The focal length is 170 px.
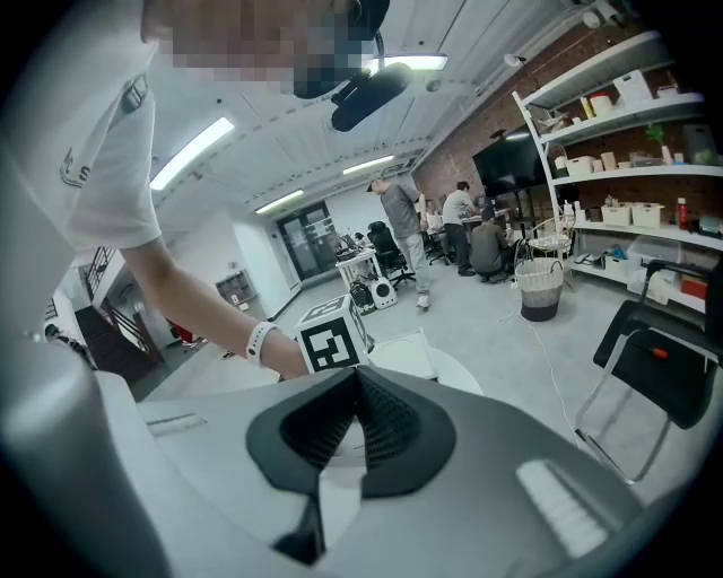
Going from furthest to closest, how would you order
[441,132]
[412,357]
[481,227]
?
[441,132] → [481,227] → [412,357]

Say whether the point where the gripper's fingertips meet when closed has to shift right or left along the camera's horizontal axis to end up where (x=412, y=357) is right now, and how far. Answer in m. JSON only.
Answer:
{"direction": "right", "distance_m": 0.117}

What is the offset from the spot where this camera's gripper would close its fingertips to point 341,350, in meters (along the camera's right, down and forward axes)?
(-0.010, 0.012, 0.048)

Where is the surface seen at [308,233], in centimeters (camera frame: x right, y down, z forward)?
(-142.8, -137.4, 465.3)

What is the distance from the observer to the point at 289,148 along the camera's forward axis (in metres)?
2.312

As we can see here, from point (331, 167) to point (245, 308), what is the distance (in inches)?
140.54

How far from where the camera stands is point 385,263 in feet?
8.819

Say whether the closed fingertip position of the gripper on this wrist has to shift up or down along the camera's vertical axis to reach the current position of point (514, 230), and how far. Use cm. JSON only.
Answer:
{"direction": "up", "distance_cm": 82.0}

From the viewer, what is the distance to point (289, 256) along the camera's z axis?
4.741m

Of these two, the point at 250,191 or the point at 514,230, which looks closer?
the point at 514,230

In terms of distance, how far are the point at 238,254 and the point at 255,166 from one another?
1.776 metres

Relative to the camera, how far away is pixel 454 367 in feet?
1.058

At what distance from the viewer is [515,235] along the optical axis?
6.420 ft

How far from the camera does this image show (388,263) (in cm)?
267.0

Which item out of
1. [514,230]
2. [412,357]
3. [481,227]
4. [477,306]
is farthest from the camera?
[514,230]

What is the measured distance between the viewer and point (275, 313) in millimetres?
3703

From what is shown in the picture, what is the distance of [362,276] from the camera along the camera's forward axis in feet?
12.895

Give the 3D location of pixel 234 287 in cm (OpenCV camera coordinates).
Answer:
(-269.7, 12.4, 322.7)

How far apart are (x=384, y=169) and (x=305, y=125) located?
2859 mm

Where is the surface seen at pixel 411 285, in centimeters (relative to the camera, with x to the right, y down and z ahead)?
(84.0, 5.5, 268.7)

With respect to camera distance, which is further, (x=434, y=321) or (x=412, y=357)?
(x=434, y=321)

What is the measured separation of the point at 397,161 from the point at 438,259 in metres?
2.760

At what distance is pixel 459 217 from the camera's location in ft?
7.368

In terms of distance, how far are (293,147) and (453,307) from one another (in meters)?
3.334

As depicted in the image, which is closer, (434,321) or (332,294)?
(434,321)

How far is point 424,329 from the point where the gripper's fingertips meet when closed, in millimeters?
1632

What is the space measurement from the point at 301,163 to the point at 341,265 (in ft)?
7.867
